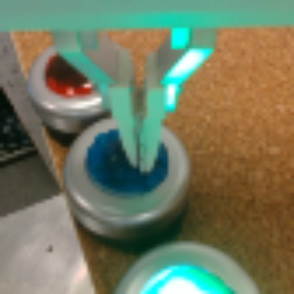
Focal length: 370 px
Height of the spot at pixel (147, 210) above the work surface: 3.5 cm.
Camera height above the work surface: 20.1 cm.
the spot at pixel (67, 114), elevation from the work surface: 3.3 cm.
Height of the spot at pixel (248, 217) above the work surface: 0.0 cm.
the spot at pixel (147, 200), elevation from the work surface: 3.7 cm.
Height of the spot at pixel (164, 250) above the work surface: 3.6 cm.
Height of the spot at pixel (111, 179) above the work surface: 4.4 cm.
